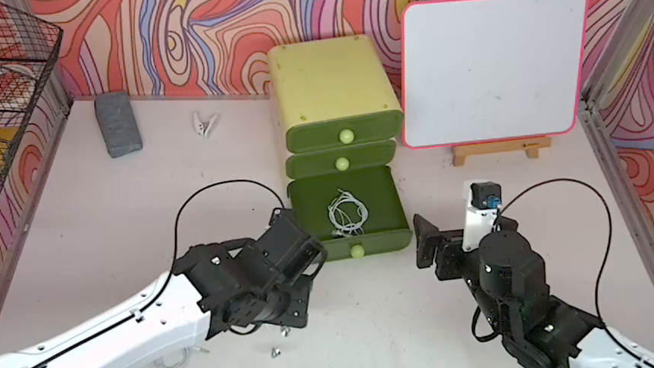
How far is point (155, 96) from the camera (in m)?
1.261
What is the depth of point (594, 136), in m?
1.183
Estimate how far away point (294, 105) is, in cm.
90.6
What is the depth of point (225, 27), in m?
1.129
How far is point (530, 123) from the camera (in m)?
1.086
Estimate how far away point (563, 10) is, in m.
1.014
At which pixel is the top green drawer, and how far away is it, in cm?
(356, 129), 90.6 cm
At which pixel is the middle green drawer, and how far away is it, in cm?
(322, 163), 96.2 cm
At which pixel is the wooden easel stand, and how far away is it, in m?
(531, 146), 1.078 m
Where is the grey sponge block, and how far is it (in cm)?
(121, 134), 113.3 cm
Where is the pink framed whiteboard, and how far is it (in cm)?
(487, 68), 103.1 cm
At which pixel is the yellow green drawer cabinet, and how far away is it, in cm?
(341, 82), 94.3 cm
